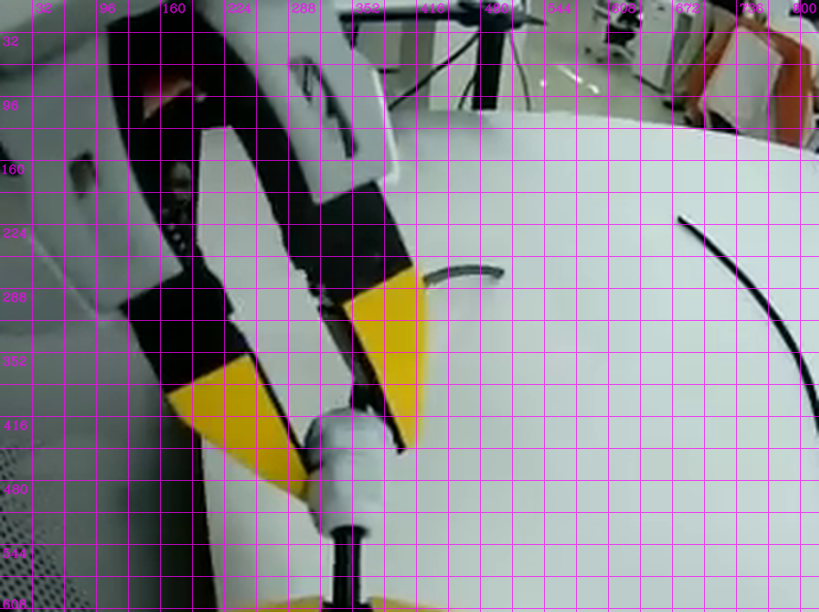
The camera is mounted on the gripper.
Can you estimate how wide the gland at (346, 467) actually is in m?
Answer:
0.019 metres
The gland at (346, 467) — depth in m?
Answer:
0.127 metres
